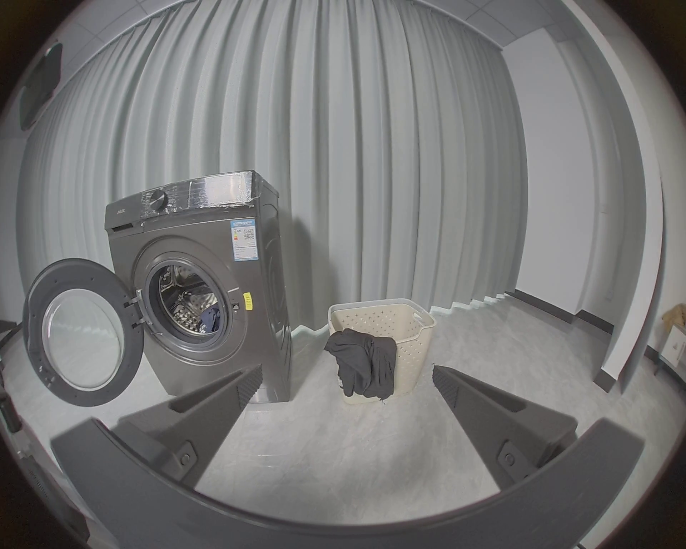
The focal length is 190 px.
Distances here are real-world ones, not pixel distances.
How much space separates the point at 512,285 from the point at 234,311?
7.644ft

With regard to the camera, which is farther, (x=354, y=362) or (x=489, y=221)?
(x=489, y=221)

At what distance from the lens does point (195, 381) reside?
21.56 inches

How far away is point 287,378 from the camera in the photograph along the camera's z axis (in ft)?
2.15

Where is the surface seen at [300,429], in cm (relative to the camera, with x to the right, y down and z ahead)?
(-15.6, 56.9, 54.6)

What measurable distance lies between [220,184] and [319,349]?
0.93 m

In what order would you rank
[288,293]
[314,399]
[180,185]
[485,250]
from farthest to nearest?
[485,250] > [288,293] > [314,399] > [180,185]

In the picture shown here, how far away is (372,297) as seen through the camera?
1208 millimetres

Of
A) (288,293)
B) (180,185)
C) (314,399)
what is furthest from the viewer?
(288,293)

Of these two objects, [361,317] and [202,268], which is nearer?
[202,268]

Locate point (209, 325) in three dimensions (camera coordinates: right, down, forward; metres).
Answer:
(-0.531, 0.202, 0.627)

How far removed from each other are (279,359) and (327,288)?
615 mm

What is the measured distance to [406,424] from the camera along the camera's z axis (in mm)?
556

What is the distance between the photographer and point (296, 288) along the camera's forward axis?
1.11 m

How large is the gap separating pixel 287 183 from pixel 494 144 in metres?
1.64

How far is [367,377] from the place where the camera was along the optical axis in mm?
487

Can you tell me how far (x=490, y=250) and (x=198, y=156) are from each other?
2.13 m

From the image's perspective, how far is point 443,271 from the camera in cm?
128.7

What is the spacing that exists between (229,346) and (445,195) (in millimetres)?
1442

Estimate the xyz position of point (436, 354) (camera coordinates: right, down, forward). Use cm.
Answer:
(51.9, 44.8, 92.0)

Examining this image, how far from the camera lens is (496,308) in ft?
4.49

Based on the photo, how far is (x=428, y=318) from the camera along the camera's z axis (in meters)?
0.68

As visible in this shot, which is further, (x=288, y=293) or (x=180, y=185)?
(x=288, y=293)
